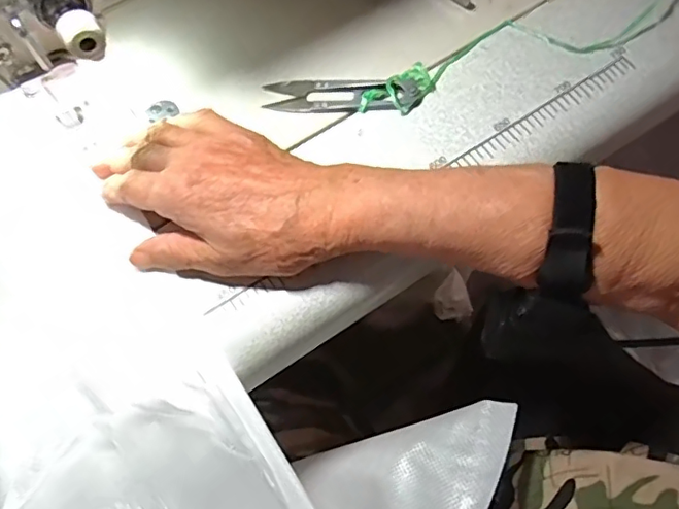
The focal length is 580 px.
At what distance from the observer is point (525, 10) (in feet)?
1.318

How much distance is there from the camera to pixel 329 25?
42.7 cm

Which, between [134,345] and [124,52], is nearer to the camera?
[134,345]

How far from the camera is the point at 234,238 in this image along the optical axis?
1.020ft

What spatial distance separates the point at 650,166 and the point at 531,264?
61.5 cm

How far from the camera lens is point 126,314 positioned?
33.9 centimetres

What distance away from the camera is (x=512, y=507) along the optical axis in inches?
17.26

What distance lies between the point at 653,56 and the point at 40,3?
0.360 metres

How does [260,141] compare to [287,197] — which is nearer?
[287,197]

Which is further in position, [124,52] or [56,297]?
[124,52]

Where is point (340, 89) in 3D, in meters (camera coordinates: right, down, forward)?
(0.002, -0.109, 0.389)

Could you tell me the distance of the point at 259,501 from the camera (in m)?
0.307

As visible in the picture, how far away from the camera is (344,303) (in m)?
0.344

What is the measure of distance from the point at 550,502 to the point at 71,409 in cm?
32.8

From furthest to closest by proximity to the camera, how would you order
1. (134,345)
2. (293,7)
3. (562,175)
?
(293,7) > (134,345) > (562,175)

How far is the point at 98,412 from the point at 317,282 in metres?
0.136

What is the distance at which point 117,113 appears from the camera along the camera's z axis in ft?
1.323

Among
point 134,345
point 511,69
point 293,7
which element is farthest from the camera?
point 293,7

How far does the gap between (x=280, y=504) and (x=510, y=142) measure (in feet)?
0.844

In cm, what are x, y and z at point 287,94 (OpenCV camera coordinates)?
(-3.3, -10.6, 39.3)

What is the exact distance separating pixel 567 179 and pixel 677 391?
0.914 ft

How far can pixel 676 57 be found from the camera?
0.382 meters

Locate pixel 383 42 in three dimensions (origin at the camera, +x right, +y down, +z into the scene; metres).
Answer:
(0.033, -0.150, 0.416)
